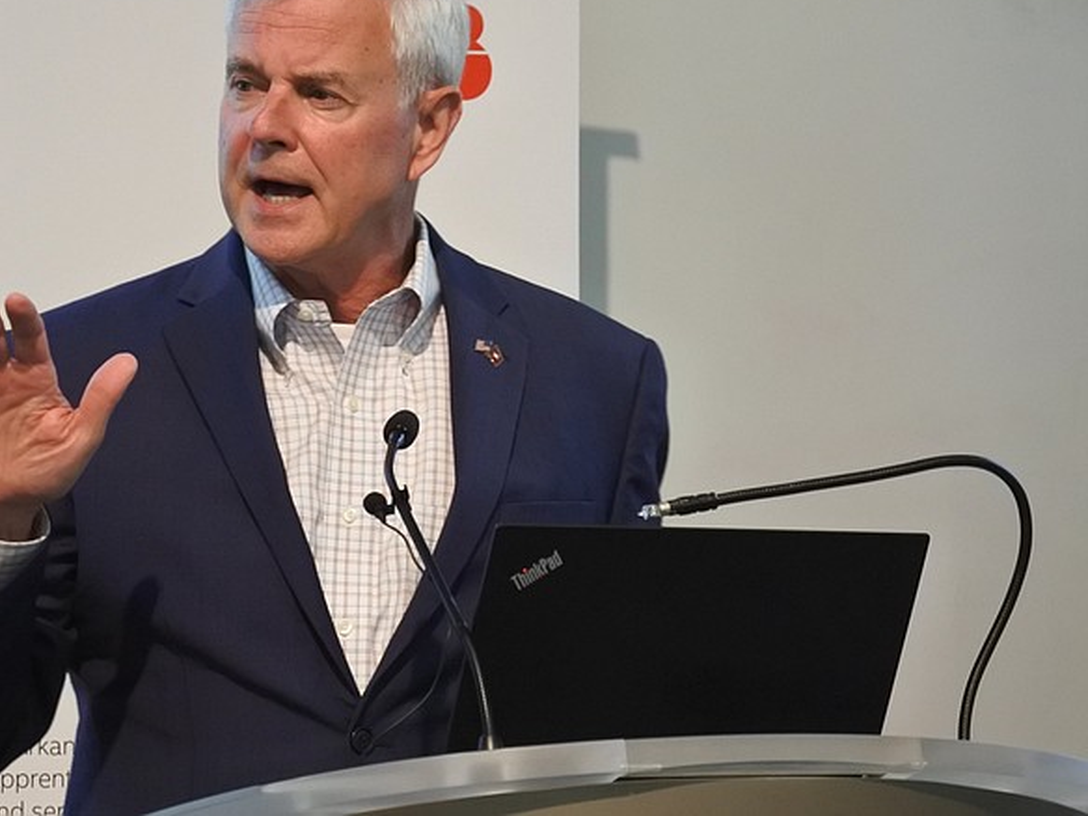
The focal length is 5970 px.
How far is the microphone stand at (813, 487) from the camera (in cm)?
362.4
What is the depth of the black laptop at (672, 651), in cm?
358.9
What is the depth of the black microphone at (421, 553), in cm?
362.3
